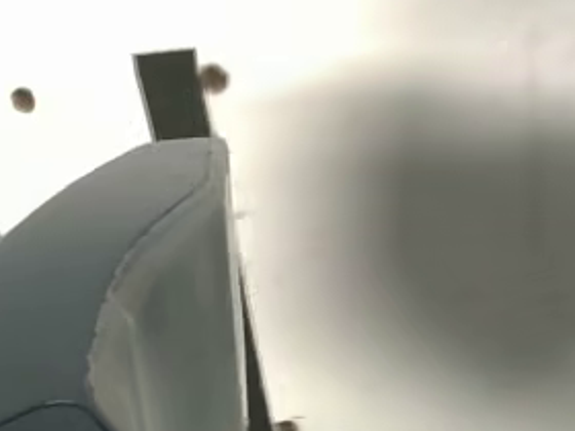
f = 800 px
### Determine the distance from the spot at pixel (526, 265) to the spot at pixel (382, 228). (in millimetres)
44 millimetres

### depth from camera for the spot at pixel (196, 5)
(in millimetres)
226 millimetres

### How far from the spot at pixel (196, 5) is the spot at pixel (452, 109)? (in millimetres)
78 millimetres

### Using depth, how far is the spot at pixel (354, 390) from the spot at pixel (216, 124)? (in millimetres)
107 millimetres

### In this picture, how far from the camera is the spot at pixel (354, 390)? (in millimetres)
282 millimetres

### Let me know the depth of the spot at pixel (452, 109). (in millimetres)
228 millimetres

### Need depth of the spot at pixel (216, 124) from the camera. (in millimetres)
242 millimetres

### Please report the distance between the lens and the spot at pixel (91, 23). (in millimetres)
234 millimetres

